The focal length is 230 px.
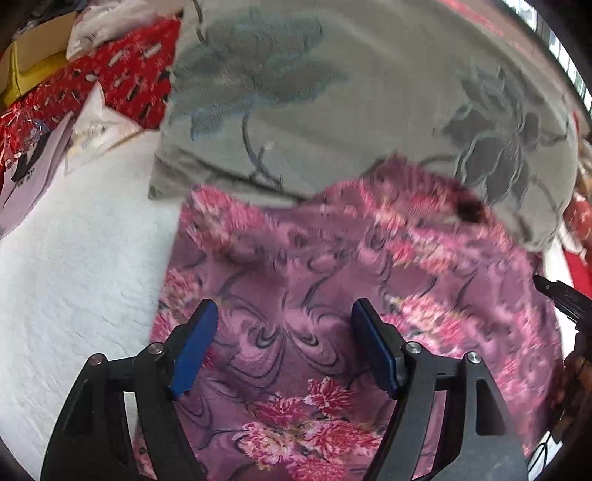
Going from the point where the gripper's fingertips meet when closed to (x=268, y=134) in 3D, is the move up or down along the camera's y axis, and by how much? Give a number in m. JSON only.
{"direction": "up", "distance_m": 0.133}

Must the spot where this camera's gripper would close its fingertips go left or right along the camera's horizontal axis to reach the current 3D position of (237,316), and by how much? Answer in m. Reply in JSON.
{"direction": "left", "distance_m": 0.027}

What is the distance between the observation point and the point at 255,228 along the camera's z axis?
0.143 metres

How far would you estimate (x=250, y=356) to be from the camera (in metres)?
0.103

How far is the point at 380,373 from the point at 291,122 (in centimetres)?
19.6

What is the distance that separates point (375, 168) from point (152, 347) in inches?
8.36

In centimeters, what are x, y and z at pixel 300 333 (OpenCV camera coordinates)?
(0.6, 4.6, 10.9)

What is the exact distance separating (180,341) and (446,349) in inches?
5.42

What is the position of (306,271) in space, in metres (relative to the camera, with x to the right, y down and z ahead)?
(0.011, 0.016, 0.132)

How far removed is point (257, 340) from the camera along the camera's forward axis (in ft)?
0.354

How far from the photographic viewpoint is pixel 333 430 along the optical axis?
0.078 m

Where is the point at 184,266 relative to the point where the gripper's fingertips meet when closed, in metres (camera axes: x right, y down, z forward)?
(-0.065, -0.020, 0.001)

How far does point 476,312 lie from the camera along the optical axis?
10.8 cm

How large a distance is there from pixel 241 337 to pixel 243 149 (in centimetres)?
16.1

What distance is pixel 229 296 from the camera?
4.84 inches

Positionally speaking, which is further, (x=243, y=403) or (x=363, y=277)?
(x=363, y=277)

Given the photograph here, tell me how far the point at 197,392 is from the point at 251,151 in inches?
7.50

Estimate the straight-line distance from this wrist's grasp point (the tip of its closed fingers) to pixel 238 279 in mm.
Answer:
32

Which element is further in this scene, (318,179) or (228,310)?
(318,179)

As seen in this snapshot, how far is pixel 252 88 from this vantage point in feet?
0.564

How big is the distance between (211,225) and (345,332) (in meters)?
0.102

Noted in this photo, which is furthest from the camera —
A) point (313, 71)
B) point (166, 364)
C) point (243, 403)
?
point (313, 71)

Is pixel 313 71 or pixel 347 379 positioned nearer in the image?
pixel 347 379

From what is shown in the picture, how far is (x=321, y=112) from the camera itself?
0.574 ft

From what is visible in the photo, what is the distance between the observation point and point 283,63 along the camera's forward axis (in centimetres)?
15.7

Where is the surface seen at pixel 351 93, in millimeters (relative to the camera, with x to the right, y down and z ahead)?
(56, -134, 164)

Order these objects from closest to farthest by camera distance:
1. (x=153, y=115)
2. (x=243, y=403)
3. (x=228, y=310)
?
1. (x=243, y=403)
2. (x=228, y=310)
3. (x=153, y=115)
